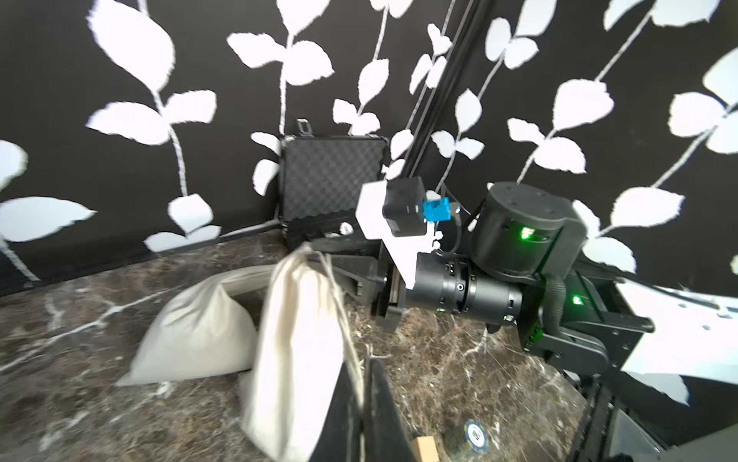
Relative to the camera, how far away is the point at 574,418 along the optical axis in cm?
54.6

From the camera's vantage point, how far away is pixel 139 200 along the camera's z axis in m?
0.474

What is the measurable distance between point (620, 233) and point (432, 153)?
0.508 m

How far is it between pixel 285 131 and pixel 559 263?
21.07 inches

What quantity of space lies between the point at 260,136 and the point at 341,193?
9.80 inches

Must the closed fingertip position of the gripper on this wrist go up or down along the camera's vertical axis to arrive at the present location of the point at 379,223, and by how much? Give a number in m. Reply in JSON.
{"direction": "up", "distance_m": 0.051}

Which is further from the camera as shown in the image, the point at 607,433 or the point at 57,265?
the point at 607,433

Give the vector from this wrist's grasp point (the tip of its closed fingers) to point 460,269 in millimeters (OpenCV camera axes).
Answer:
(92, -11, 148)

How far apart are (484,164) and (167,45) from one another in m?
0.739

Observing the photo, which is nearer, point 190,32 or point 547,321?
point 547,321

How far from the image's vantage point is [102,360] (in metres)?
0.384

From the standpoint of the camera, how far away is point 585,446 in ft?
1.669

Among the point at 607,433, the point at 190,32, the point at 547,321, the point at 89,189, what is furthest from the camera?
the point at 607,433

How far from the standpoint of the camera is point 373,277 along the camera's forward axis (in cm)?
23.2

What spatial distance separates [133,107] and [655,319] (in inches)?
25.58

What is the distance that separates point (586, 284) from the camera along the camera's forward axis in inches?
9.17

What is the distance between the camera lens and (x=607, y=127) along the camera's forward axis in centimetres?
53.7

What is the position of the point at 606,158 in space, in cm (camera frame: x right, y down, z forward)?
(51.9, -13.1, 54.8)

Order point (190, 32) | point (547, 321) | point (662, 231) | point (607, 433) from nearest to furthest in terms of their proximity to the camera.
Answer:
point (547, 321) < point (190, 32) < point (662, 231) < point (607, 433)

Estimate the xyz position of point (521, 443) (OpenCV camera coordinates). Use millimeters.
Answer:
(295, 379, 478)

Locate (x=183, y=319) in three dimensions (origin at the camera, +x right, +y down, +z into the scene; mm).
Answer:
(-250, 125, 361)

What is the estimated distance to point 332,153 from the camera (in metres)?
0.630

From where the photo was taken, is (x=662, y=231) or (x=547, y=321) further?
(x=662, y=231)

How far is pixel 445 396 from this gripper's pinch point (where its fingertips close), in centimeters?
50.5

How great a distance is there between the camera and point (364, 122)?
0.691 meters

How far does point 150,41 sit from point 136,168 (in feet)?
0.632

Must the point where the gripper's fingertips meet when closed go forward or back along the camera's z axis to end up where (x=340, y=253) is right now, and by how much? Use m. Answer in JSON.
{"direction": "forward", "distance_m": 0.176}
